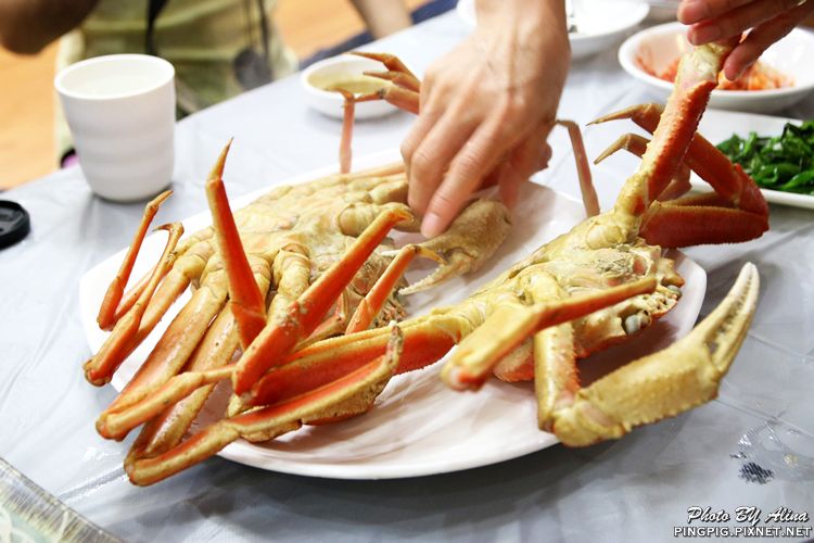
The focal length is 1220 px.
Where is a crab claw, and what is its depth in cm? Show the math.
Pixel: (662, 374)
Endpoints: (564, 443), (755, 304)
Apparent span = √((755 − 564)² + (443 − 304)²) = 236 px
Real span ≈ 10.7 cm
Depth = focal length × real span / apparent span = 1220 × 10.7 / 236 = 55.3 cm
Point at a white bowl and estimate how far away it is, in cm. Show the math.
Pixel: (334, 98)
Endpoints: (300, 75), (395, 106)
Apparent span = √((395 − 300)² + (106 − 75)²) = 100 px
Real span ≈ 8.5 cm
Depth = focal length × real span / apparent span = 1220 × 8.5 / 100 = 103.7 cm
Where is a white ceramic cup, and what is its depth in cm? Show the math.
Pixel: (122, 123)
Endpoints: (107, 55), (137, 199)
Apparent span = √((137 − 107)² + (199 − 55)²) = 147 px
Real span ≈ 10.3 cm
Depth = focal length × real span / apparent span = 1220 × 10.3 / 147 = 85.5 cm
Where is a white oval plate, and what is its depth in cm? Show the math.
Pixel: (418, 398)
Endpoints: (118, 389), (691, 324)
Apparent span = √((691 − 118)² + (389 − 324)²) = 577 px
Real span ≈ 29.0 cm
Depth = focal length × real span / apparent span = 1220 × 29.0 / 577 = 61.3 cm
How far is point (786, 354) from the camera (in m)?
0.688
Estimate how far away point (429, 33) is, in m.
1.174
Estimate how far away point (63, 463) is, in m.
0.646
